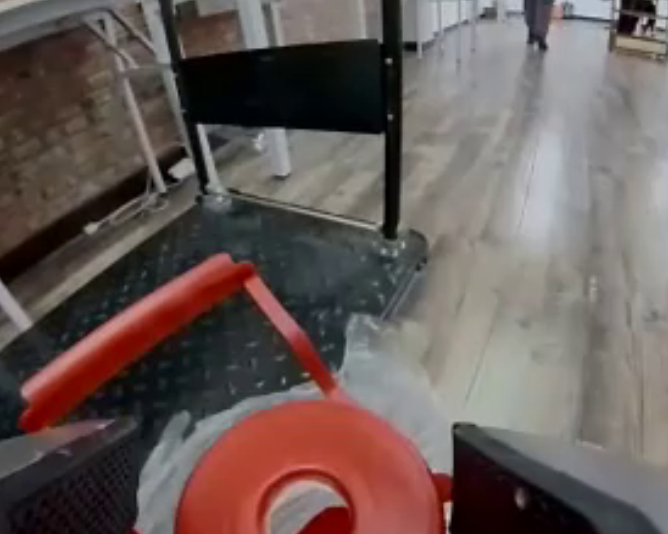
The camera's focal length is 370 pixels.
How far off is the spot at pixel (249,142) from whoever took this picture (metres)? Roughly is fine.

roughly 1.74 m

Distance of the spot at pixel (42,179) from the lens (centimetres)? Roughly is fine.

roughly 104 cm

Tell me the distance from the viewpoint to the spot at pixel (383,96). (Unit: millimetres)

roughly 514 mm

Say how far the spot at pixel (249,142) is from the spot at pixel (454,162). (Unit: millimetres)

roughly 979 mm

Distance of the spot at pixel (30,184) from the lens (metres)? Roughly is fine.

roughly 1.01 m

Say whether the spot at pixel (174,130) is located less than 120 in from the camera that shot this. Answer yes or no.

yes

